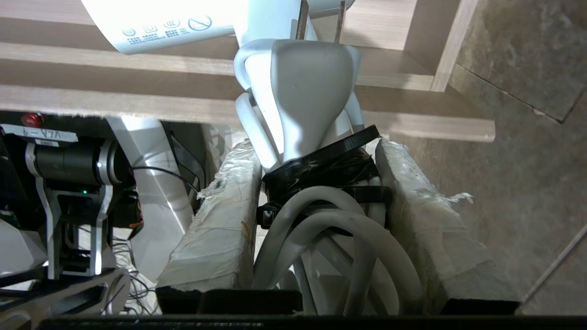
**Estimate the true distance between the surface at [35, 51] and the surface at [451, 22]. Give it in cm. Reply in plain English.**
From the surface at [35, 51] to the surface at [451, 22] it is 46.1 centimeters.

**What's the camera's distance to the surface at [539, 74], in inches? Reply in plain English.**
The camera sees the surface at [539, 74] at a depth of 12.7 inches.

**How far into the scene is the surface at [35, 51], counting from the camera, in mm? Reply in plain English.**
The estimated depth of the surface at [35, 51] from the camera is 342 millimeters.

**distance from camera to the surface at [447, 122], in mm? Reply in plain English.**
Looking through the camera, the surface at [447, 122] is about 290 millimeters away.

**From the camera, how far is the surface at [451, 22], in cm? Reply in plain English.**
The surface at [451, 22] appears at a camera distance of 29.7 centimeters.

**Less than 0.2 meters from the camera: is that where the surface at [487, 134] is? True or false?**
false

